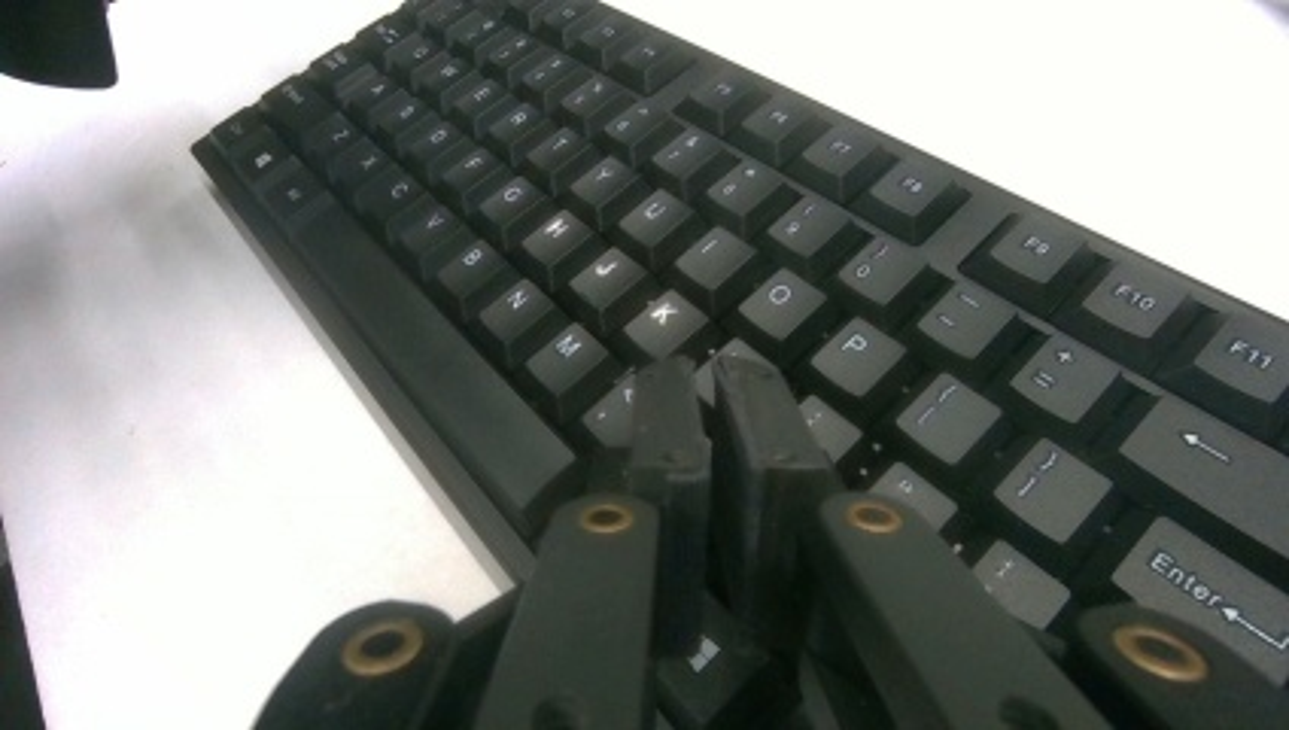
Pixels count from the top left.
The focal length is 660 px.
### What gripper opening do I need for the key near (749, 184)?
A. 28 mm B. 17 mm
B.

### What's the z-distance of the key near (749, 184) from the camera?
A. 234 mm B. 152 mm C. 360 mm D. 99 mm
B.

